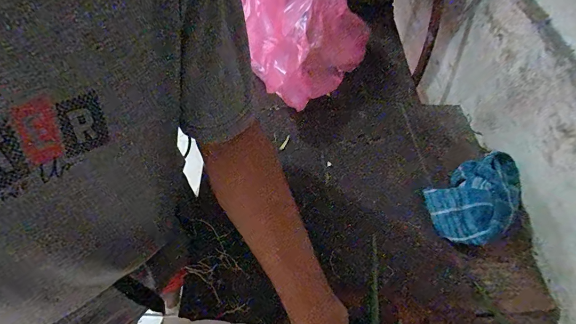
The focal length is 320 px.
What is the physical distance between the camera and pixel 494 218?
1.417 ft

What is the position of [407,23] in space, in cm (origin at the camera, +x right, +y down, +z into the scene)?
(33.3, -38.5, 88.5)

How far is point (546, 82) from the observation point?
45.3cm

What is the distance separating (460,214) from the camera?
44.7cm

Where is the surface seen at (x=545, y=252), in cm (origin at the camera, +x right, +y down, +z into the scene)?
(36.5, 12.9, 45.0)

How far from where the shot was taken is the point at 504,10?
1.866 feet

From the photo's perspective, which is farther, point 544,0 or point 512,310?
point 544,0

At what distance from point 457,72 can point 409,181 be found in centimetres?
34.8

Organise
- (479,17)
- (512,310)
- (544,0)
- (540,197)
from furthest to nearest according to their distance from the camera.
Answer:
(479,17)
(544,0)
(540,197)
(512,310)

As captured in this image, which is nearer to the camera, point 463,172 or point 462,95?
point 463,172

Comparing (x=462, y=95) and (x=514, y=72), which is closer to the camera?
(x=514, y=72)

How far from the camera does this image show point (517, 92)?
513 millimetres

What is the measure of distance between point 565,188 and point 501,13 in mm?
343

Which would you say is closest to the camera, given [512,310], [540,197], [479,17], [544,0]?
[512,310]

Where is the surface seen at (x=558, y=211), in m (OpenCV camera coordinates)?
(0.375, 0.069, 0.441)

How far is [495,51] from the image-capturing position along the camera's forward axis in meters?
0.558

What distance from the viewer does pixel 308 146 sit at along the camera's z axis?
51.2 centimetres

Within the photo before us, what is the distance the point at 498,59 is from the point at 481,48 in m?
0.066

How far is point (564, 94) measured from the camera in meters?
0.431

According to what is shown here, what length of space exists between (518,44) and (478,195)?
0.875ft

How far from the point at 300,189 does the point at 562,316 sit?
0.389 m

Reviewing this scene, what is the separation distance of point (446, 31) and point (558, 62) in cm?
31.9

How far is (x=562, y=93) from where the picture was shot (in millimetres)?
434
